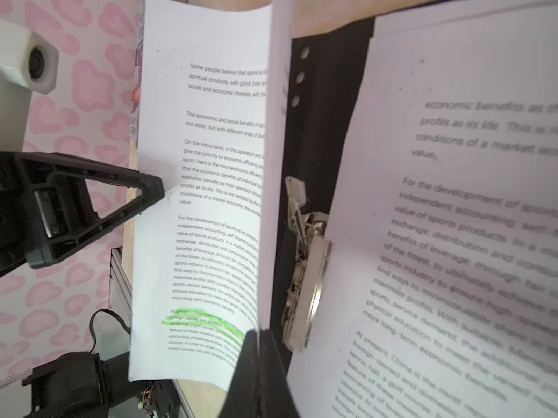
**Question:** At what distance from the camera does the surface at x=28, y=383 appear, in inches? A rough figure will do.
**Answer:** 10 in

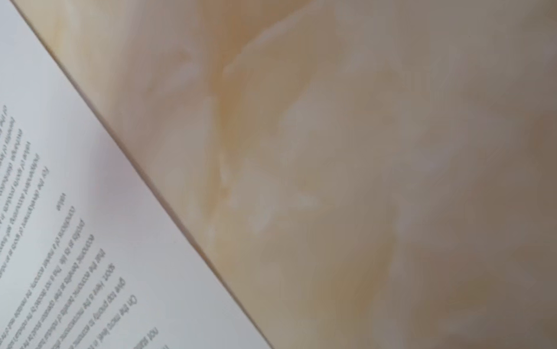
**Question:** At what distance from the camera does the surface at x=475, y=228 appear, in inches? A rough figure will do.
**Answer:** 3 in

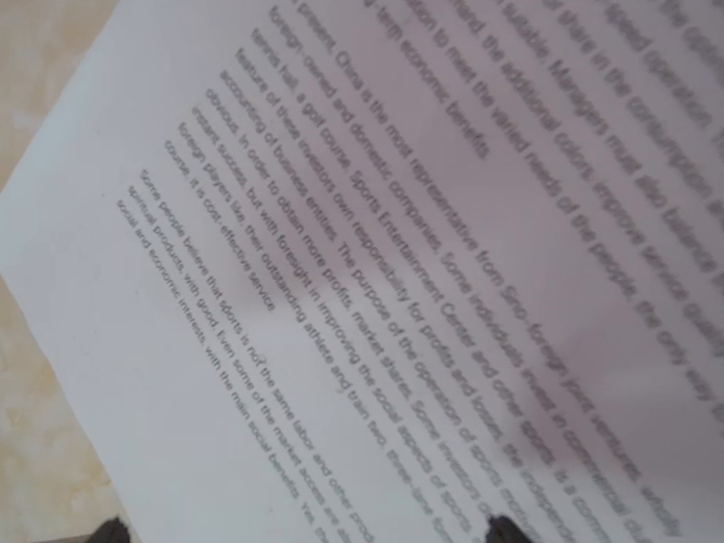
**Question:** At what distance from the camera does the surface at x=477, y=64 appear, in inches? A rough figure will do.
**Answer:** 4 in

